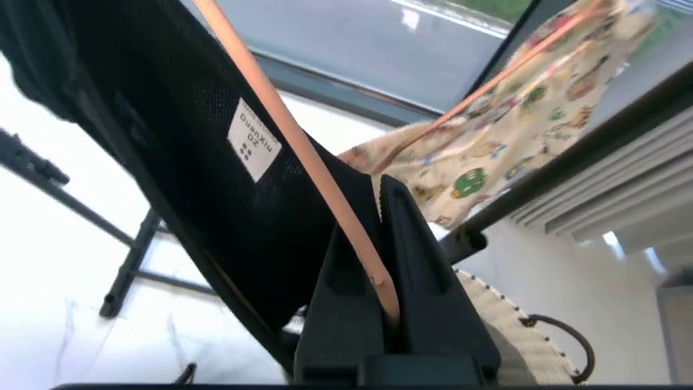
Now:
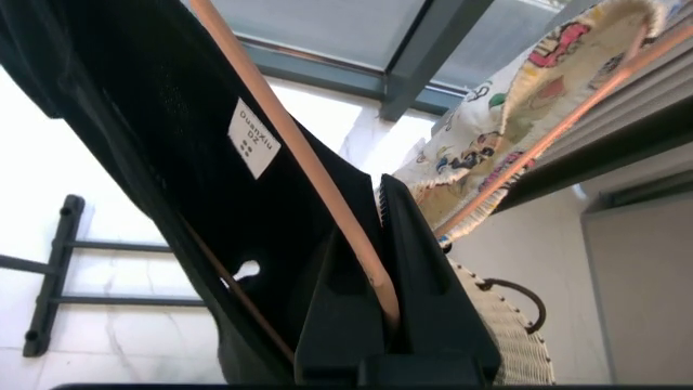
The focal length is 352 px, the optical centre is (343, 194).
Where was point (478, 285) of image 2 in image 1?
[520, 319]
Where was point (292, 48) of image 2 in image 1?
[368, 87]
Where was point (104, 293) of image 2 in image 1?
[172, 274]
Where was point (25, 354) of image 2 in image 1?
[101, 314]
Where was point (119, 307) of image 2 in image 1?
[182, 290]
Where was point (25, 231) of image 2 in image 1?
[123, 211]
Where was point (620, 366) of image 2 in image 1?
out of view
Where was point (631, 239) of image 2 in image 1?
out of view
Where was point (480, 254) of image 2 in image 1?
[533, 307]
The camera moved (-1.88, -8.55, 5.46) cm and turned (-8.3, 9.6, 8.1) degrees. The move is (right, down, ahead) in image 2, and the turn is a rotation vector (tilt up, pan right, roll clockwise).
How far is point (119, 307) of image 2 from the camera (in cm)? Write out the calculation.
In image 1: (182, 290)
Lens distortion: small
With the camera's turn undone = (182, 290) rotated by (8.3, -9.6, -8.1) degrees = (125, 270)
Shift in y = 270 - 307 = -37 px
Pixels from centre = 270 - 194 = 76 px
Depth = (focal length * move down - pixels from centre * move ahead) / shift = (352 * (-8.55) - 76 * 5.46) / (-37) = (-3009.6 - 414.96) / (-37) = -3424.56 / (-37) = 92.6 cm
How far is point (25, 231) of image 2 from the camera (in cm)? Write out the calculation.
In image 1: (123, 211)
Lens distortion: small
With the camera's turn undone = (123, 211) rotated by (8.3, -9.6, -8.1) degrees = (33, 198)
Shift in y = 198 - 231 = -33 px
Pixels from centre = 198 - 194 = 4 px
Depth = (focal length * move down - pixels from centre * move ahead) / shift = (352 * (-8.55) - 4 * 5.46) / (-33) = (-3009.6 - 21.84) / (-33) = -3031.44 / (-33) = 91.9 cm
